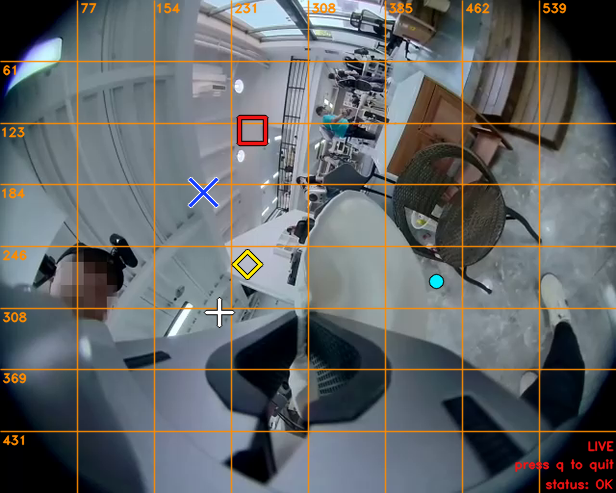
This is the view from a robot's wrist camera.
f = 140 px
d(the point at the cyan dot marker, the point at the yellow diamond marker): 3.68 m
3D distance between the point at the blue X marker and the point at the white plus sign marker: 3.42 m
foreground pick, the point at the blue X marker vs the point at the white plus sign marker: the point at the blue X marker
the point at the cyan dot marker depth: 0.90 m
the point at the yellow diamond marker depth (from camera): 3.54 m
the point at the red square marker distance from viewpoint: 5.24 m
